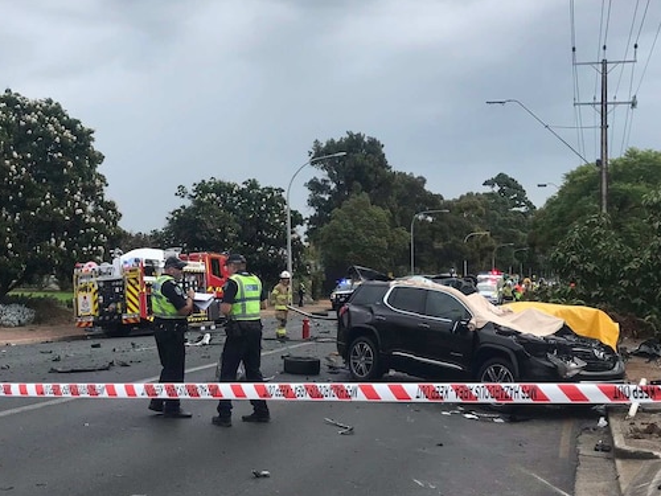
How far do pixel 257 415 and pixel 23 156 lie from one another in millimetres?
24756

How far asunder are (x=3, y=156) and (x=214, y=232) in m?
19.9

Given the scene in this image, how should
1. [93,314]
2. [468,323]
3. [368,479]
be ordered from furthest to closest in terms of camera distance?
[93,314] > [468,323] > [368,479]

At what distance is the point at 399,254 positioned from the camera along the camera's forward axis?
7335 centimetres

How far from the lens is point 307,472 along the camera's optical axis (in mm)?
7774

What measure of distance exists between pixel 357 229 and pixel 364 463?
56010 millimetres

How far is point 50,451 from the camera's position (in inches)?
323

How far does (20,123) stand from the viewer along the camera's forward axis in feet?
107

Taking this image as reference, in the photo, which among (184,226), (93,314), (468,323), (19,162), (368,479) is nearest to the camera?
(368,479)

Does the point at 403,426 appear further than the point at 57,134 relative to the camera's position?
No

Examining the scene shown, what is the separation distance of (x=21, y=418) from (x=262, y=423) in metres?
2.84

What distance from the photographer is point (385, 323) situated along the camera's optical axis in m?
13.4

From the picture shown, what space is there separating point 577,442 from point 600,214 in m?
17.8

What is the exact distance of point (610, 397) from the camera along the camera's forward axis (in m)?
5.97

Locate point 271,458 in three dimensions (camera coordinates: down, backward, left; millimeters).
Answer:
(2028, -8320, 566)

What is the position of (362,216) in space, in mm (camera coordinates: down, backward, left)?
(-2323, -65033, -2345)

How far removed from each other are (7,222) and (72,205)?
246 centimetres

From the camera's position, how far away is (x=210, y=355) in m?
18.5

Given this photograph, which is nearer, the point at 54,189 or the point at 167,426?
the point at 167,426

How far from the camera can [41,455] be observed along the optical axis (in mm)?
8023

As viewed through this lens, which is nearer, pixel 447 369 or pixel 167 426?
pixel 167 426

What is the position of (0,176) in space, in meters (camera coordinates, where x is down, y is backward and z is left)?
(-2.59, -30.70, 11.86)

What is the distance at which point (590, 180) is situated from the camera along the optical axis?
57.2 m
